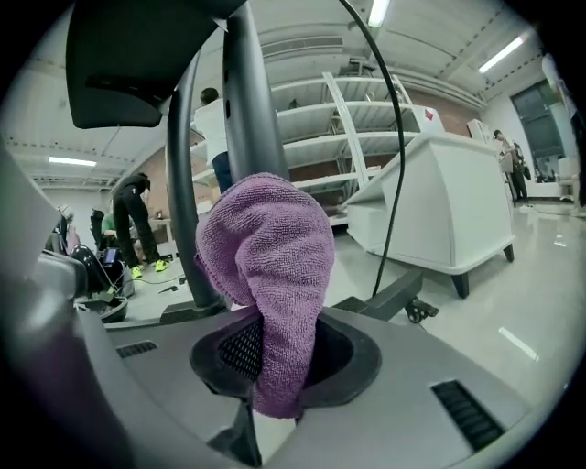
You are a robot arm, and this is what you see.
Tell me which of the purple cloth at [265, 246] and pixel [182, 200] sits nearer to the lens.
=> The purple cloth at [265, 246]
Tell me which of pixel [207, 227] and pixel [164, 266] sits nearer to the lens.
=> Pixel [207, 227]
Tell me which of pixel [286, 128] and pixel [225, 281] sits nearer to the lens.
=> Pixel [225, 281]
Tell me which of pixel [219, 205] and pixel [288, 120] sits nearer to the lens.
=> Pixel [219, 205]
